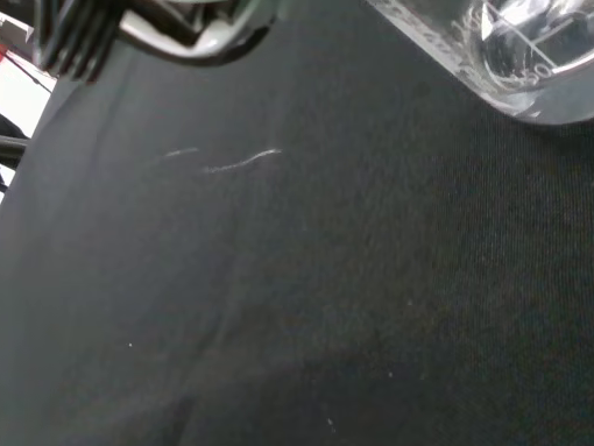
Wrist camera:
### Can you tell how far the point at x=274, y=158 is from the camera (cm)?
Roughly 26.7cm.

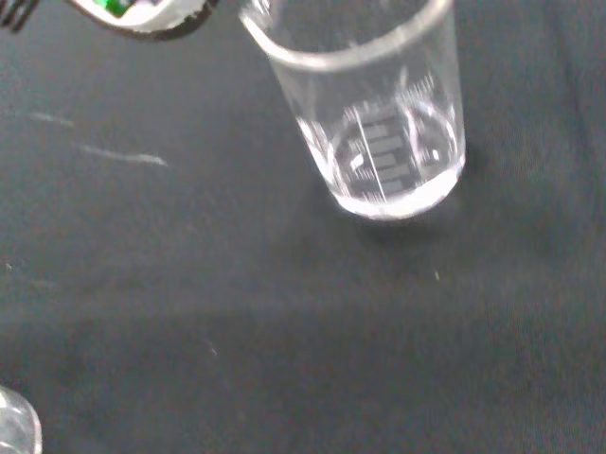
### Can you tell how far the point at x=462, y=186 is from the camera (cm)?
Roughly 25.4cm.

